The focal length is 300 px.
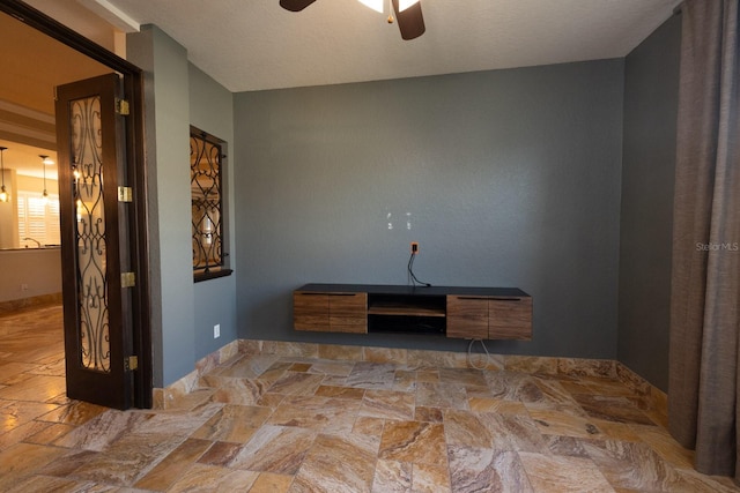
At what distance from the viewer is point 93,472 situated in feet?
5.41

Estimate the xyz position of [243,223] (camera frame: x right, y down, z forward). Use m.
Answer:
(-1.40, -0.25, 3.32)

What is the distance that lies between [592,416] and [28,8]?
4328 millimetres

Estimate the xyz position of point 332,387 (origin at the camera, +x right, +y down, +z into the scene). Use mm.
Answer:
(-323, 1214, 2594)

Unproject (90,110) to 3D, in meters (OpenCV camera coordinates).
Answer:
(-2.13, -1.04, 2.30)

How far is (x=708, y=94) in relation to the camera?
1659 mm

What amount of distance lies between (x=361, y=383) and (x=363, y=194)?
1.81m

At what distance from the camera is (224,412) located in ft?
7.29

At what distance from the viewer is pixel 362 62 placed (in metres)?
2.71

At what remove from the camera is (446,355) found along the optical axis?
299cm

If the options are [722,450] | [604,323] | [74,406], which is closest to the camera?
[722,450]

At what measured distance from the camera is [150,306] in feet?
7.50

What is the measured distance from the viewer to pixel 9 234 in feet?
22.5

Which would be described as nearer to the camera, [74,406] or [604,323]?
[74,406]

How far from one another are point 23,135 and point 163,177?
14.6ft

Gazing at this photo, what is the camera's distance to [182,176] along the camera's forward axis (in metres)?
2.46

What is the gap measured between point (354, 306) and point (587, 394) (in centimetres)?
205

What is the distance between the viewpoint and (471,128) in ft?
9.52

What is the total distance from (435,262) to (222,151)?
253cm

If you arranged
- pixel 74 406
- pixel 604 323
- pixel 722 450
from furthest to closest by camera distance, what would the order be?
pixel 604 323 → pixel 74 406 → pixel 722 450

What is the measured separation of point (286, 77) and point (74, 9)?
151 centimetres

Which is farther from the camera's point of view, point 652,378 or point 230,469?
point 652,378

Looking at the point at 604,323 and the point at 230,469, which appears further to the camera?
the point at 604,323
